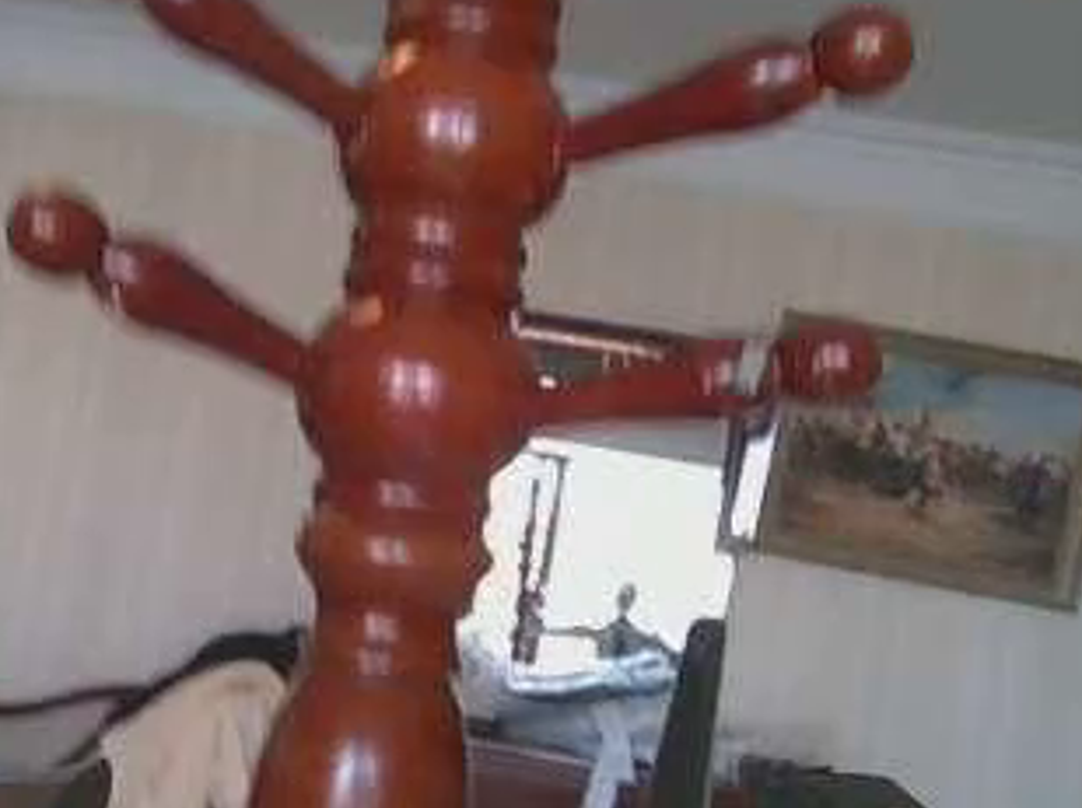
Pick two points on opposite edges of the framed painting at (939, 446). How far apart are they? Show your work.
True size ≈ 59.5 cm
Opposite edges: (915, 579), (958, 345)
Size in the image = √((958 − 915)² + (579 − 345)²) = 238 px
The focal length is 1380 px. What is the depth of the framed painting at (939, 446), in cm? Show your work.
Distance = focal length × true size ÷ size in the image = 1380 × 59.5 ÷ 238 = 345.0 cm
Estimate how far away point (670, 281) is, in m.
3.543
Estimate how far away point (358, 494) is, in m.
0.482
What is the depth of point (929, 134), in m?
3.447
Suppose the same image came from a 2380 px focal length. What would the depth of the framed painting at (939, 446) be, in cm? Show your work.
Distance = focal length × true size ÷ size in the image = 2380 × 59.5 ÷ 238 = 595.0 cm
